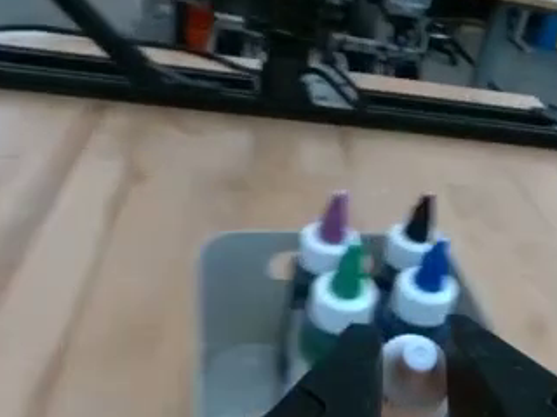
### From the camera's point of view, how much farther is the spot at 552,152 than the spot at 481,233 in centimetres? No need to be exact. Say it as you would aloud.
Seventeen centimetres.

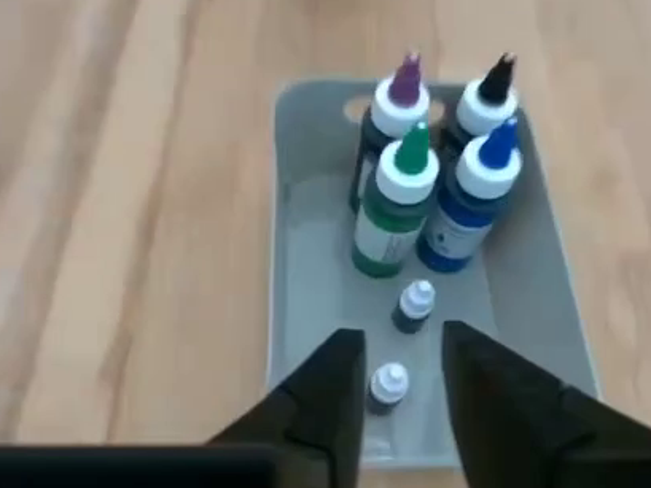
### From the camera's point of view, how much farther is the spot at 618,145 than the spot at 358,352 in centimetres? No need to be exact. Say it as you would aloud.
Twenty-eight centimetres.

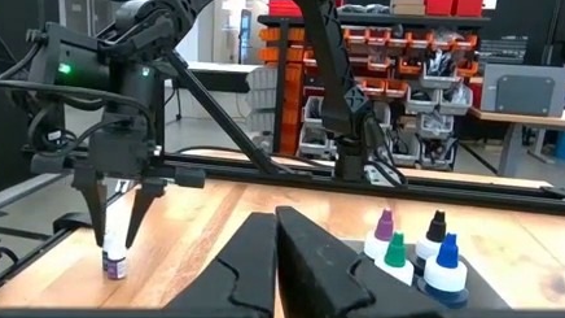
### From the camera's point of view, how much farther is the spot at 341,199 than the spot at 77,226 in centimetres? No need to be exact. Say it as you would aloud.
Seventeen centimetres.

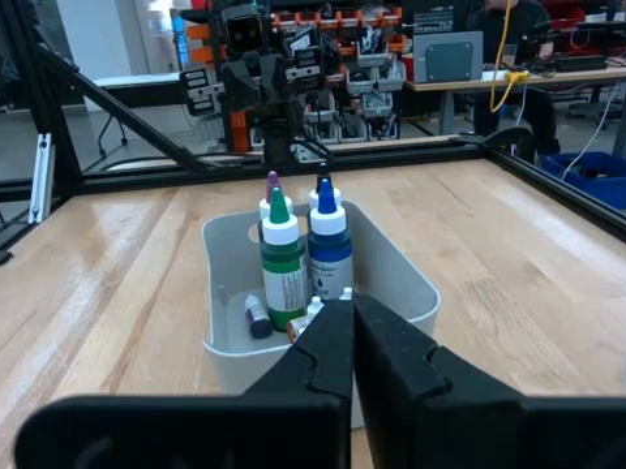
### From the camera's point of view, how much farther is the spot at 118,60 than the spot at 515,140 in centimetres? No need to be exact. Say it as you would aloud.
Three hundred sixty-five centimetres.

